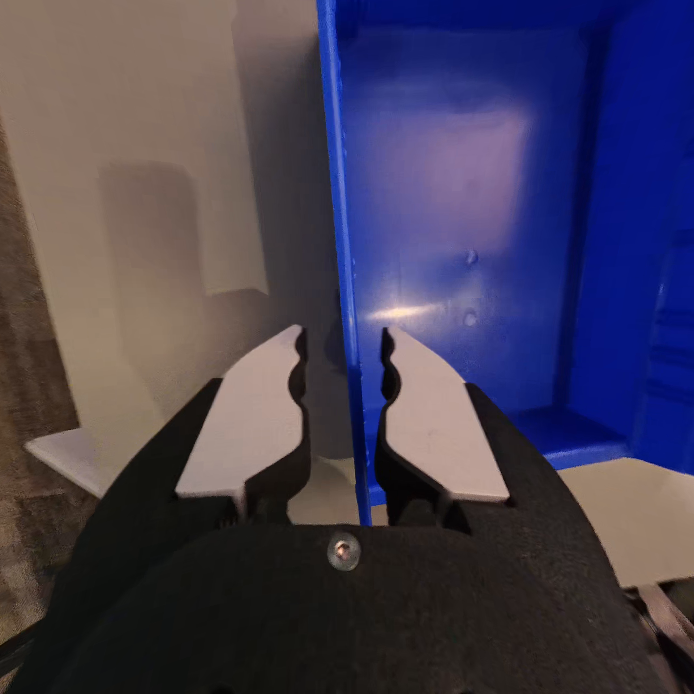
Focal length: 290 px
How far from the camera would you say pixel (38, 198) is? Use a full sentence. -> From where the picture was taken, pixel (38, 198) is about 16.3cm away.
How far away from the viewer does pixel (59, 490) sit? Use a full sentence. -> The distance between the lens and pixel (59, 490) is 94.1cm.
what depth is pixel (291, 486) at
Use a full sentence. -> In camera coordinates, pixel (291, 486) has a depth of 7.2cm.
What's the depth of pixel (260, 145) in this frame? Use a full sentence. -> From the lens, pixel (260, 145) is about 17.4cm away.
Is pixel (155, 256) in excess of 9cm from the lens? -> Yes.
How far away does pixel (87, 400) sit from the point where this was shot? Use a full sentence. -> The distance from the camera to pixel (87, 400) is 19.3cm.
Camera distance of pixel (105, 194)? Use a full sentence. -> From the lens, pixel (105, 194) is about 16.8cm away.
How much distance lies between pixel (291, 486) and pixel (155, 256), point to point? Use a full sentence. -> As the crow flies, pixel (291, 486) to pixel (155, 256) is 17.4cm.
